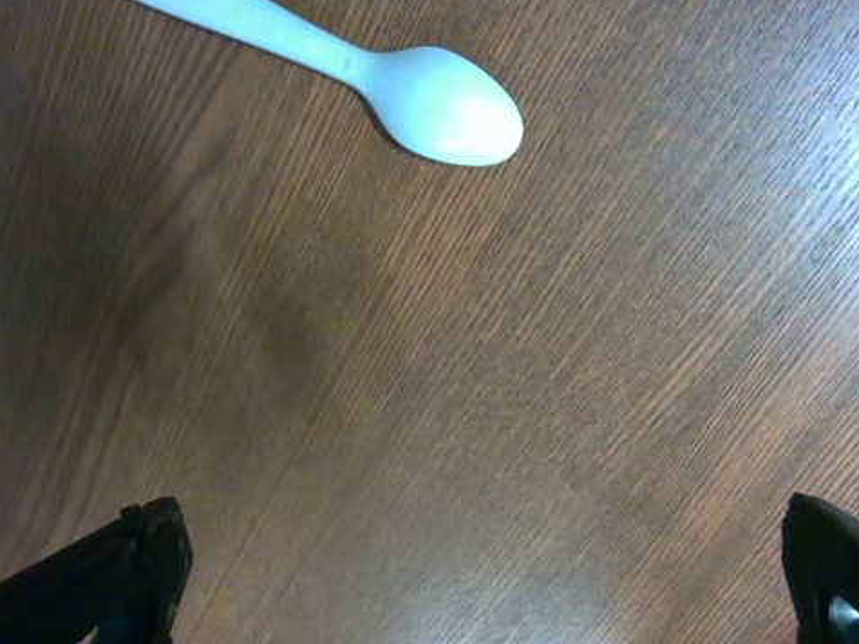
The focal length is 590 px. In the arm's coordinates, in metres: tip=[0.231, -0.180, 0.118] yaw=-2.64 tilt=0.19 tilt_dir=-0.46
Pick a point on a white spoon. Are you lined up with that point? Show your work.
White spoon: at (445, 109)
Spot straight below the gripper: (510, 318)
Offset right in the image ≈ -0.022 m
Offset up in the image ≈ 0.074 m
Image right, in the arm's axes = (cos(yaw), sin(yaw)) = (cos(-2.64), sin(-2.64)) = (-0.877, -0.481)
Image up, in the arm's axes = (-sin(yaw), cos(yaw)) = (0.481, -0.877)
Move = offset right * image right + offset up * image up = -0.022 * (-0.877, -0.481) + 0.074 * (0.481, -0.877) = (0.055, -0.054) m
Goal = tip + move = (0.231, -0.180) + (0.055, -0.054) = (0.286, -0.234) m
Distance to move = sqrt(0.055^2 + (-0.054)^2) = 0.077 m
Lined up (within 0.02 m)? 0.077 >= 0.02, so no
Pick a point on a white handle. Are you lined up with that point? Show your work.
White handle: at (317, 55)
Spot straight below the gripper: (510, 318)
Offset right in the image ≈ -0.066 m
Offset up in the image ≈ 0.091 m
Image right, in the arm's axes = (cos(yaw), sin(yaw)) = (cos(-2.64), sin(-2.64)) = (-0.877, -0.481)
Image up, in the arm's axes = (-sin(yaw), cos(yaw)) = (0.481, -0.877)
Move = offset right * image right + offset up * image up = -0.066 * (-0.877, -0.481) + 0.091 * (0.481, -0.877) = (0.102, -0.048) m
Goal = tip + move = (0.231, -0.180) + (0.102, -0.048) = (0.333, -0.228) m
Distance to move = sqrt(0.102^2 + (-0.048)^2) = 0.113 m
Lined up (within 0.02 m)? 0.113 >= 0.02, so no
